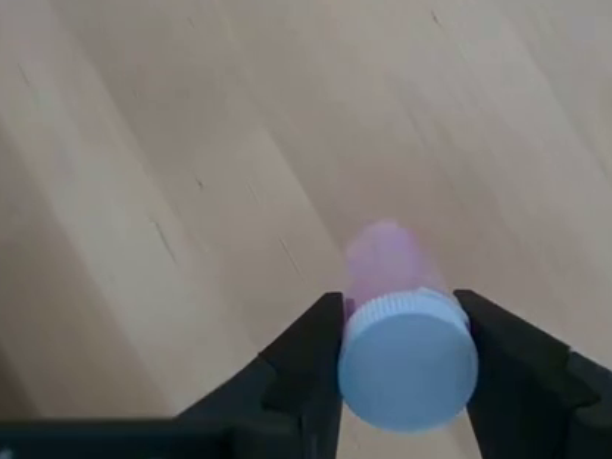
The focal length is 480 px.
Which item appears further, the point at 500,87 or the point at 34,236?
the point at 34,236

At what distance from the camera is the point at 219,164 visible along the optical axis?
0.186 meters

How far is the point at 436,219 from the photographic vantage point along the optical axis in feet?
0.546

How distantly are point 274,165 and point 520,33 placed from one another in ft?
0.322

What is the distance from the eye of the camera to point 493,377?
0.079 meters

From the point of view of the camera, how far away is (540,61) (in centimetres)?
15.3

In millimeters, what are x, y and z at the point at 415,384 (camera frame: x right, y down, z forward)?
(20, 28, 83)

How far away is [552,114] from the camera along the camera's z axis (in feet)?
0.502

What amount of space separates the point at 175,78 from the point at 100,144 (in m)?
0.041

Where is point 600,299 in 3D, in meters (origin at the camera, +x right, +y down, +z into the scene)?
(0.102, 0.024, 0.153)

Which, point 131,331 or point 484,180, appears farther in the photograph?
point 131,331

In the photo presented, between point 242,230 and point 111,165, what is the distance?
0.060 metres

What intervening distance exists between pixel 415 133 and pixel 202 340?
0.377ft

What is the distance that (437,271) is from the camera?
166mm

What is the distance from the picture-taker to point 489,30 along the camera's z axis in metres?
0.157

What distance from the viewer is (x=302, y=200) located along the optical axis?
179 millimetres

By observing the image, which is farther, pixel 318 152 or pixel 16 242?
pixel 16 242

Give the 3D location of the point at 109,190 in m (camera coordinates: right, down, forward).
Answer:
(-0.077, -0.016, 0.199)

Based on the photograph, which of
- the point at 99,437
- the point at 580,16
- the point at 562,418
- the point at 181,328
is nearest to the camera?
the point at 99,437

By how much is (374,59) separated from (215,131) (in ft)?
0.214

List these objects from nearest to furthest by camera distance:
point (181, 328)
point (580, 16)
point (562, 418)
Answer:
point (562, 418)
point (580, 16)
point (181, 328)

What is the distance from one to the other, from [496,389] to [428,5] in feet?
0.443

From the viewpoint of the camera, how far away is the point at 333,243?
177 mm
